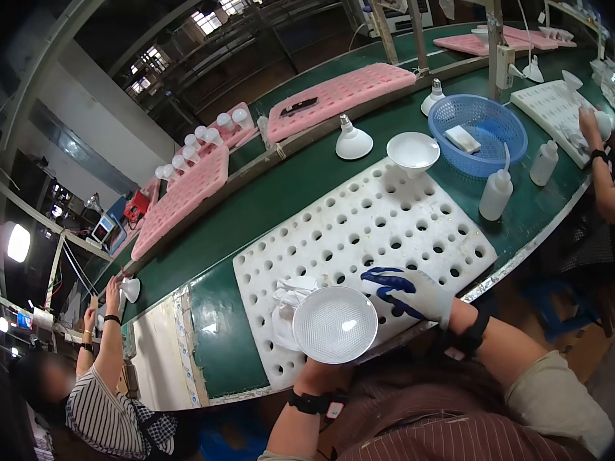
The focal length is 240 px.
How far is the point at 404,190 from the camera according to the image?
0.520 metres

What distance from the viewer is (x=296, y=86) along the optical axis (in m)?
1.042

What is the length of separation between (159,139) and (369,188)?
2.240 metres

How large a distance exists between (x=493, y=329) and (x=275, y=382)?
42.2 centimetres

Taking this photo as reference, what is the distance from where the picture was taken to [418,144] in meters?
0.491

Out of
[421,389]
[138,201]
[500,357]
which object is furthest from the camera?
[138,201]

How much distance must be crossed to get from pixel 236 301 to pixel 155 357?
0.448 m

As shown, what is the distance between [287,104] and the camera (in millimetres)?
901

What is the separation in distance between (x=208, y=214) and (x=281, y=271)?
1.471 feet

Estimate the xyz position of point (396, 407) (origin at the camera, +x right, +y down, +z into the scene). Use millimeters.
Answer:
(156, 314, 310)

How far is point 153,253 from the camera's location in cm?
87.7

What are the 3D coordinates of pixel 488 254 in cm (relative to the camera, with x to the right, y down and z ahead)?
(36.1, 4.5, 36.9)

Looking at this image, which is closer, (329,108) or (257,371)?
(257,371)

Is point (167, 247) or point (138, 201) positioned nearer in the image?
point (167, 247)

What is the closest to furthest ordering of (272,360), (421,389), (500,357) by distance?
1. (500,357)
2. (421,389)
3. (272,360)

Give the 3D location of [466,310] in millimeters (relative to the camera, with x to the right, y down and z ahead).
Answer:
(231, 115, 272)

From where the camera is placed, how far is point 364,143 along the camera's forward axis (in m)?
0.651

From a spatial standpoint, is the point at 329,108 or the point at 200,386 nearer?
the point at 200,386

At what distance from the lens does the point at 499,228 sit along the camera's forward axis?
1.354 ft

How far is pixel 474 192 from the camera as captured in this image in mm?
476

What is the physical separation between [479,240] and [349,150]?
42.9 centimetres

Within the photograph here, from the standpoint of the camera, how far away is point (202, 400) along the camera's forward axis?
49.4 centimetres

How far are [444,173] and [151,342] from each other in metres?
1.113
